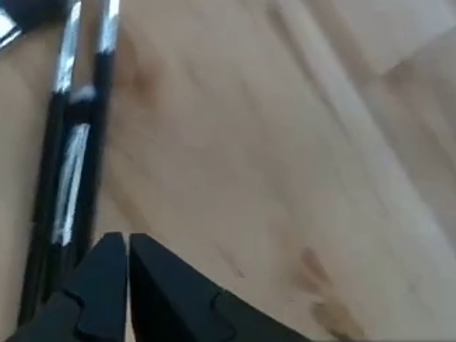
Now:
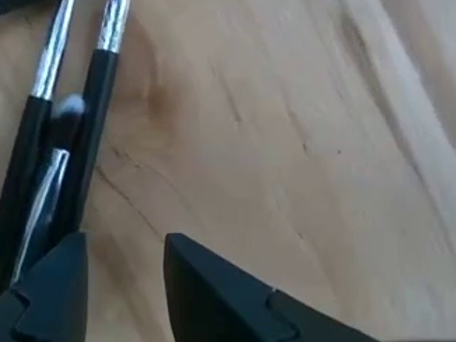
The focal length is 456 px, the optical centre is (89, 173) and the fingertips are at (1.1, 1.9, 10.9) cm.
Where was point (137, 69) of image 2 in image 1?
[123, 62]
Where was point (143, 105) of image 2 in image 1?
[130, 88]
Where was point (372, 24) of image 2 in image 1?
[290, 8]
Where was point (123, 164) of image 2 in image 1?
[122, 131]
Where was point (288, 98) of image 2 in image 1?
[238, 73]
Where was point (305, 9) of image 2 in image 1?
[241, 4]
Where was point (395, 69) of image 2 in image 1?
[310, 39]
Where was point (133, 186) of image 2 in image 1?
[130, 146]
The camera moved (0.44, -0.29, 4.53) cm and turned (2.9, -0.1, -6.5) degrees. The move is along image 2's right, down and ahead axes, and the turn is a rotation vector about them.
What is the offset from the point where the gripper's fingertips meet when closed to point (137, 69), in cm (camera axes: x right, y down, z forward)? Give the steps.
In image 1: (123, 62)
Lens distortion: small
With the camera's turn undone = (123, 62) rotated by (-2.9, 0.1, 6.5) degrees = (134, 91)
Parallax in y = 91 - 69 = 22 px
Pixels from centre = 91 - 173 = -82 px
Depth = (focal length × move down - pixels from centre × move ahead) / parallax = (456 × (-0.29) - (-82) × 4.53) / 22 = (-132.24 - (-371.46)) / 22 = 239.22 / 22 = 10.9 cm
Right of the camera = (x - centre x) × depth / focal length = (137 - 89) × 10.9 / 456 = 1.1 cm
Down from the camera = (y - centre y) × depth / focal length = (69 - 173) × 10.9 / 456 = -2.5 cm
Offset = (right, down, depth) - fingertips = (1.1, -2.5, 10.9) - (1.1, 1.9, 10.9) = (0.0, -4.4, 0.0) cm
Between the fingers? no
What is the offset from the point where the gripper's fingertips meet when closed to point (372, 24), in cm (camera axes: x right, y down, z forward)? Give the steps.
In image 1: (290, 8)
Lens distortion: small
With the camera's turn undone = (290, 8) rotated by (-2.9, 0.1, 6.5) degrees = (304, 57)
Parallax in x = 304 - 372 = -68 px
Pixels from centre = 304 - 89 = 215 px
Depth = (focal length × move right - pixels from centre × move ahead) / parallax = (456 × 0.44 - 215 × 4.53) / (-68) = (200.64 - 973.95) / (-68) = -773.31 / (-68) = 11.4 cm
Right of the camera = (x - centre x) × depth / focal length = (372 - 89) × 11.4 / 456 = 7.1 cm
Down from the camera = (y - centre y) × depth / focal length = (24 - 173) × 11.4 / 456 = -3.7 cm
Offset = (right, down, depth) - fingertips = (7.1, -3.7, 11.4) - (1.1, 1.9, 10.9) = (6.0, -5.6, 0.5) cm
Between the fingers? no
